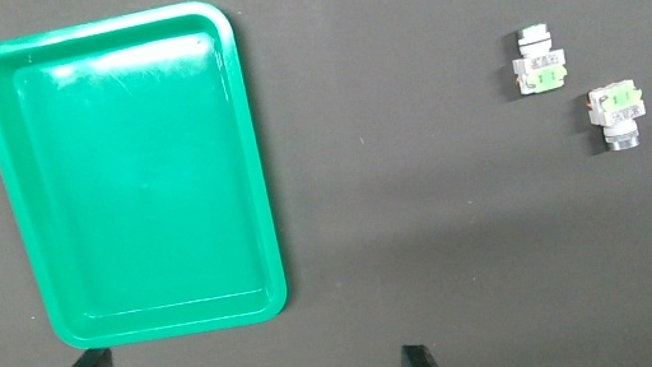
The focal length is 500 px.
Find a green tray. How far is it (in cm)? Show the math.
Pixel: (117, 120)
Edges: (96, 24), (161, 337)
Size in the image = sqrt((161 - 96)**2 + (337 - 24)**2) = 320 px
Real size ~ 33.0 cm
Depth = focal length * real size / size in the image = 500 * 33.0 / 320 = 51.6 cm
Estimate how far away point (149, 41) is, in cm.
49.4
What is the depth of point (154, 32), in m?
0.48
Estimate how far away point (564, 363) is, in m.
0.56
